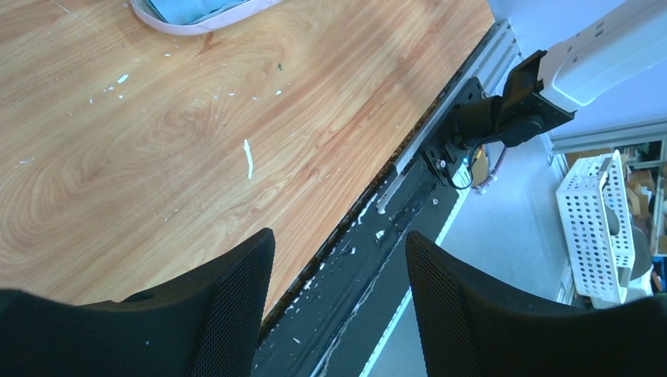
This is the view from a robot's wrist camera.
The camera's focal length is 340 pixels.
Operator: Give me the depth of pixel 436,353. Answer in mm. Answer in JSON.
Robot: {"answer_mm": 100}
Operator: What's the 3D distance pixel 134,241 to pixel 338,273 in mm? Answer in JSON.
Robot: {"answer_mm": 189}
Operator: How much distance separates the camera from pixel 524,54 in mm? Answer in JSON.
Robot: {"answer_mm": 683}
